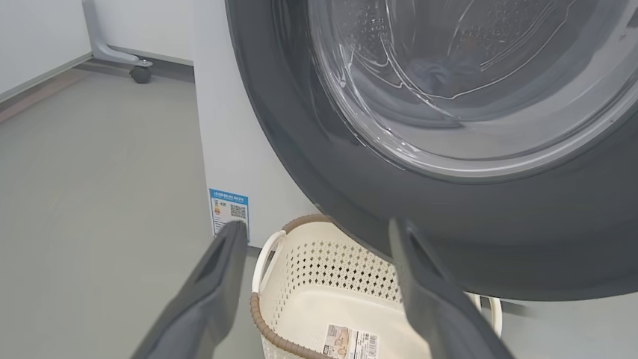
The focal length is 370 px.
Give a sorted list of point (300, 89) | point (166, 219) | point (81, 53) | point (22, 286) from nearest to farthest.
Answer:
point (300, 89) → point (22, 286) → point (166, 219) → point (81, 53)

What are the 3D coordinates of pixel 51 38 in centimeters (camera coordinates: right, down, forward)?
(-73.3, -38.8, 97.5)

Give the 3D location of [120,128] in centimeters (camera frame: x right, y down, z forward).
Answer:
(-52.1, -13.5, 94.9)

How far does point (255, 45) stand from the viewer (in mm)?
401

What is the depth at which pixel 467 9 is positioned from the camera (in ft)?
1.284

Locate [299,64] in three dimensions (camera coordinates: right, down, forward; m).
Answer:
(-0.022, -0.129, 0.417)

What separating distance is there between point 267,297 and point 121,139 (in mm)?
657

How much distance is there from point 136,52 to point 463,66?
106.2cm

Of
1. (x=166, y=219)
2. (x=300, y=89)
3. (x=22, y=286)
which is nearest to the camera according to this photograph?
(x=300, y=89)

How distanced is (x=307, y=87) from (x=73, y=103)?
0.922 meters

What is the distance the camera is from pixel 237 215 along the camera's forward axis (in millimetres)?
590

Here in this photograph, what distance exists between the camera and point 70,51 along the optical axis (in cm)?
105.5

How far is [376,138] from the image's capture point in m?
0.443

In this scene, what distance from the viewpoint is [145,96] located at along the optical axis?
111.0 cm

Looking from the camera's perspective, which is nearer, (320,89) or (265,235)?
(320,89)

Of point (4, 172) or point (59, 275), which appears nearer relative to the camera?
point (59, 275)

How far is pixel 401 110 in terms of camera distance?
45.4cm

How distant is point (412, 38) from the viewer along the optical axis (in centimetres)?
41.9

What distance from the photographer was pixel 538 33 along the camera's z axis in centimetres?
38.6

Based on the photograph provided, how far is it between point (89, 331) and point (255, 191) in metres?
0.308

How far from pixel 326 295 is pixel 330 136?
279 mm

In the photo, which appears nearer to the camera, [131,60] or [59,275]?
[59,275]

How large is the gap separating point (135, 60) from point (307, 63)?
3.165 ft
